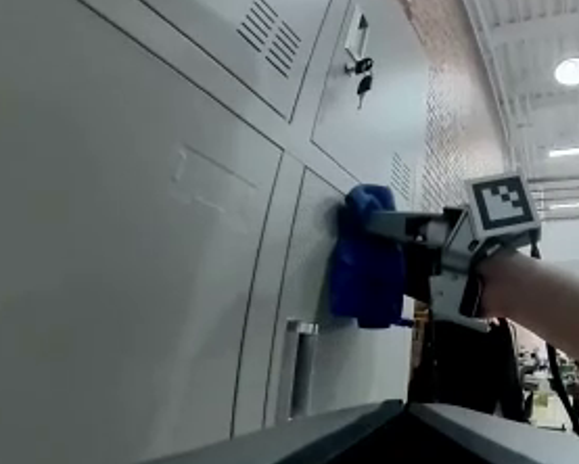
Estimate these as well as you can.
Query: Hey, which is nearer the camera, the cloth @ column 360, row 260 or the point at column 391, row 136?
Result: cloth @ column 360, row 260
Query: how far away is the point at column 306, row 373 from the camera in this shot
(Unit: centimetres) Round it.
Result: 29
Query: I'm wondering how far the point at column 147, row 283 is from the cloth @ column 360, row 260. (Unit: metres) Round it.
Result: 0.22
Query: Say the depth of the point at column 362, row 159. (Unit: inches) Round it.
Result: 15
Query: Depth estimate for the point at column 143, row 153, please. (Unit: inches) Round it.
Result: 8
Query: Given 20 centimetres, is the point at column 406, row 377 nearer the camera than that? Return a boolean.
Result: false
